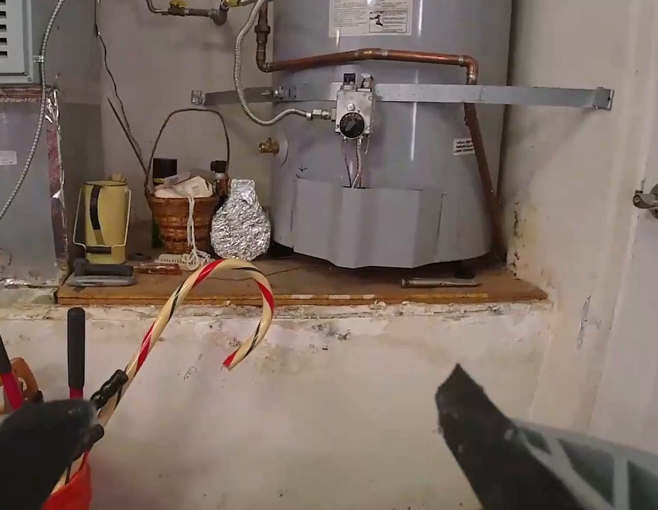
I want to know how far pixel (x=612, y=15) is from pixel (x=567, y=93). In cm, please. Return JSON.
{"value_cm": 18.1}
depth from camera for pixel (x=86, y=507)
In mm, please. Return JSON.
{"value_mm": 965}
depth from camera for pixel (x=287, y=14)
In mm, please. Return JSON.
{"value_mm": 1354}
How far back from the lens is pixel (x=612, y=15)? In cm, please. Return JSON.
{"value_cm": 113.3}
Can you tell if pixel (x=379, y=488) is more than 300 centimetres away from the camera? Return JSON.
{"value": false}
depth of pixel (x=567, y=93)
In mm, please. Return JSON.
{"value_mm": 1184}
